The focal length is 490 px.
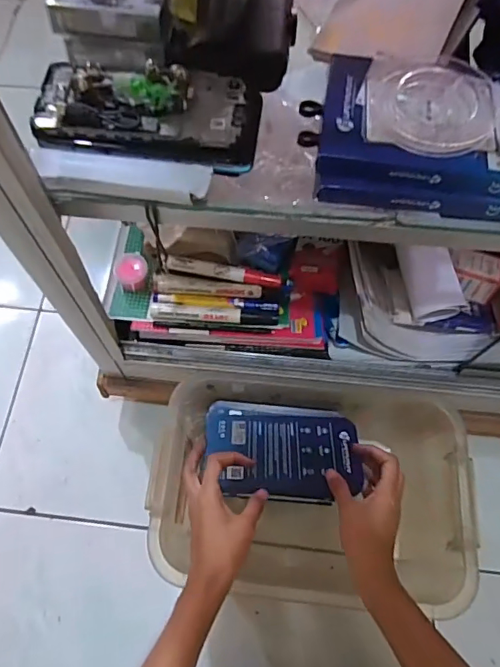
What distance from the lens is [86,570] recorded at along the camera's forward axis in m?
0.624

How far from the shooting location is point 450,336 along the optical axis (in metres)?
0.555

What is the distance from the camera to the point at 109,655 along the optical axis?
1.909 feet

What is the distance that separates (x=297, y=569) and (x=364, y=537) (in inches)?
9.78

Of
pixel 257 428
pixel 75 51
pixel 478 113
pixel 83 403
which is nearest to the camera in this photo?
pixel 478 113

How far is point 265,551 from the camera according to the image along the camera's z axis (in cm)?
65.3

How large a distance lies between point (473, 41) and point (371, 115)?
16.1 centimetres

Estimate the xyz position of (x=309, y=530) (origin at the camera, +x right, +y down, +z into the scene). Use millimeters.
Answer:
(78, 262, 668)

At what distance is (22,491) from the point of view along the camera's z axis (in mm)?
672

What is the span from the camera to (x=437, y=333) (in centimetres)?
55.6

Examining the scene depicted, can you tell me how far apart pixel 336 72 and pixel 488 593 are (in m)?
0.639

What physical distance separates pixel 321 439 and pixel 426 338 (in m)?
0.163

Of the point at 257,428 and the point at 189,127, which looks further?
the point at 257,428

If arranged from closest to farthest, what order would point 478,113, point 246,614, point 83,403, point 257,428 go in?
point 478,113
point 257,428
point 246,614
point 83,403

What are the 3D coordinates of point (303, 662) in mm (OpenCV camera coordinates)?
(64, 398, 612)

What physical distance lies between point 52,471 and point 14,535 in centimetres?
9.0

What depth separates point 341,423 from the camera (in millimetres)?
558

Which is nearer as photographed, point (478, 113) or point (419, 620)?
point (478, 113)

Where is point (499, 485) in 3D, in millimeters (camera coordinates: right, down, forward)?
(339, 206, 695)

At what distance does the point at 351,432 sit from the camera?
55.1 cm

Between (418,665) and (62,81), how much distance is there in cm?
51.5

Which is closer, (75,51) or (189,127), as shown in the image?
(189,127)

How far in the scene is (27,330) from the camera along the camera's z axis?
755 mm
